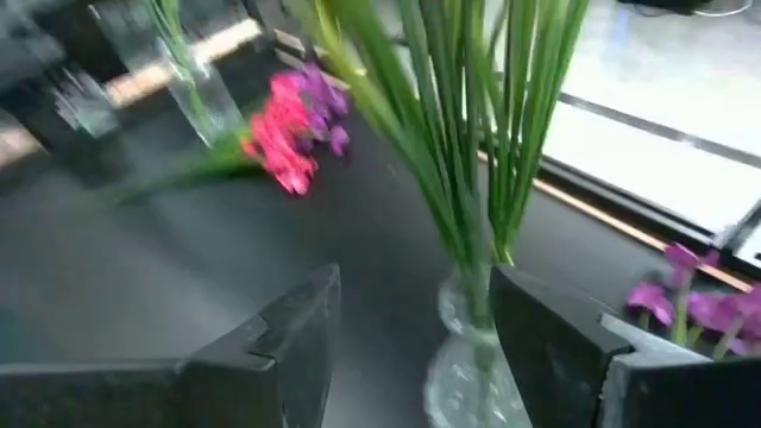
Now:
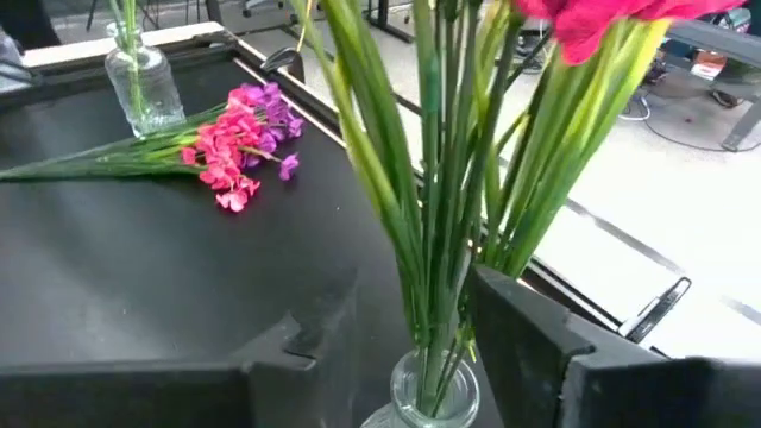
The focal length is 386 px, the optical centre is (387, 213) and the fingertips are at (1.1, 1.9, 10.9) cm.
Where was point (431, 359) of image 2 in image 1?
[474, 276]
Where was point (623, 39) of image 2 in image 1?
out of view
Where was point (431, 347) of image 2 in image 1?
[470, 263]
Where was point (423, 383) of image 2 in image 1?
[472, 303]
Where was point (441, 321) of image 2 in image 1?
[472, 232]
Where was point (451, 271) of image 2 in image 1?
[468, 179]
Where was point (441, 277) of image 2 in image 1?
[459, 187]
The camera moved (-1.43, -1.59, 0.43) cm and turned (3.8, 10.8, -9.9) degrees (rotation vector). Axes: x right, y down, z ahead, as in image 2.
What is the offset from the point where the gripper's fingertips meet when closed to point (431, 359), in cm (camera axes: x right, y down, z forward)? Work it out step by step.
Match in image 1: (474, 276)
Lens distortion: small
Without the rotation = (474, 276) rotated by (-3.8, -10.8, 9.9) degrees = (387, 309)
Parallax in y = 309 - 359 = -50 px
Pixels from centre = 309 - 213 = 96 px
Depth = (focal length · move down - pixels from centre · move ahead) / parallax = (386 · (-1.59) - 96 · 0.43) / (-50) = (-613.74 - 41.28) / (-50) = -655.02 / (-50) = 13.1 cm
Right of the camera = (x - centre x) · depth / focal length = (431 - 387) · 13.1 / 386 = 1.5 cm
Down from the camera = (y - centre y) · depth / focal length = (359 - 213) · 13.1 / 386 = 5.0 cm
Offset = (right, down, depth) - fingertips = (1.5, 5.0, 13.1) - (1.1, 1.9, 10.9) = (0.4, 3.1, 2.2) cm
Between the fingers? no
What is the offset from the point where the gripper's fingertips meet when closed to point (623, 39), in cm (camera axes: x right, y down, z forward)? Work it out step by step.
Match in image 1: out of view, so can't triangulate
Depth ≈ 9.0 cm
Right of the camera = (x - centre x) · depth / focal length = (623 - 387) · 9.0 / 386 = 5.5 cm
Down from the camera = (y - centre y) · depth / focal length = (39 - 213) · 9.0 / 386 = -4.1 cm
Offset = (right, down, depth) - fingertips = (5.5, -4.1, 9.0) - (1.1, 1.9, 10.9) = (4.4, -6.0, -1.9) cm
Between the fingers? no
